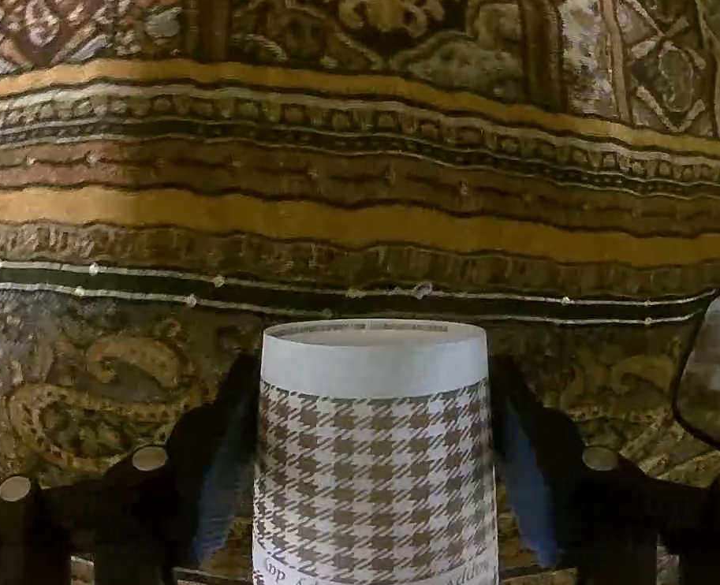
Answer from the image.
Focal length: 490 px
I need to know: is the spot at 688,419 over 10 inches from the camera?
nope
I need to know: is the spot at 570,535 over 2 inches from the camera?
yep
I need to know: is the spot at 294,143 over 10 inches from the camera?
nope
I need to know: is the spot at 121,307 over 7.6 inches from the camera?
nope
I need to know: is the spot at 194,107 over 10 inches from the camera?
nope
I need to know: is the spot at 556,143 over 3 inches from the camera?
yep
